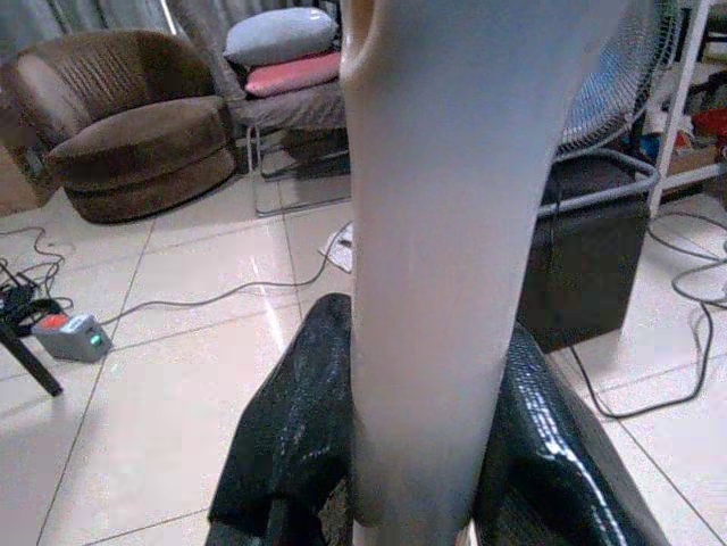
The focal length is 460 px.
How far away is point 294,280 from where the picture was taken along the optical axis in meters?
1.29

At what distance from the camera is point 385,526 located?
0.07 metres

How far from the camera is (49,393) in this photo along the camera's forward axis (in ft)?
3.49

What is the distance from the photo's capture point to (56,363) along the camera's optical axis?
1.16 meters

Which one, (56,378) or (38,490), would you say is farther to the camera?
(56,378)

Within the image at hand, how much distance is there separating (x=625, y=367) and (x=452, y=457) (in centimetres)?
96.9

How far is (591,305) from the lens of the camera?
2.984 ft

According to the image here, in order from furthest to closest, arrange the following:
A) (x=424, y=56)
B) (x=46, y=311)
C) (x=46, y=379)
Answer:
(x=46, y=311), (x=46, y=379), (x=424, y=56)

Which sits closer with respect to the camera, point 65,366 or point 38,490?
point 38,490

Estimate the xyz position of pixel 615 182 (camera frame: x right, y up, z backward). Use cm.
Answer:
(45.1, 16.6, -84.3)

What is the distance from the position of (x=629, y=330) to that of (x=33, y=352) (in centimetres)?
143.9

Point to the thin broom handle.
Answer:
(436,226)

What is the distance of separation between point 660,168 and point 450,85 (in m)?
1.37

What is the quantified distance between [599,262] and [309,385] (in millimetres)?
908

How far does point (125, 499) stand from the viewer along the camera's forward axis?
84.1 centimetres

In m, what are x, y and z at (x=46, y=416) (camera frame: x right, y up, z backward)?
(-0.709, -0.315, -1.025)

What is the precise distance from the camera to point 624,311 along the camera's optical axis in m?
0.94

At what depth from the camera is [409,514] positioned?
0.214ft
